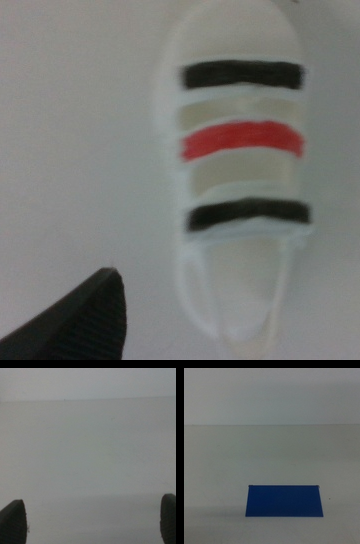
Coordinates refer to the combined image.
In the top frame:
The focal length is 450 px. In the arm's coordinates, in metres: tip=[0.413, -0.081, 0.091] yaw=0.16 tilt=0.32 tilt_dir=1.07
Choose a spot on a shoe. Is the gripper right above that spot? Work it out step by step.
Shoe: pixel (239, 170)
Going straight down, the gripper lands at: (234, 265)
Gap right in the image ≈ 0.000 m
Gap up in the image ≈ 0.033 m
Image right, in the arm's axes = (cos(yaw), sin(yaw)) = (cos(0.16), sin(0.16)) = (0.987, 0.159)
Image up, in the arm's axes = (-sin(yaw), cos(yaw)) = (-0.159, 0.987)
Move = gap right × image right + gap up × image up = 0.000 × (0.987, 0.159) + 0.033 × (-0.159, 0.987) = (-0.005, 0.033) m
Target = tip + move = (0.413, -0.081) + (-0.005, 0.033) = (0.408, -0.048) m
Length of the move = √((-0.005)² + 0.033²) = 0.033 m
Lined up (within 0.02 m)? 0.033 ≥ 0.02, so no
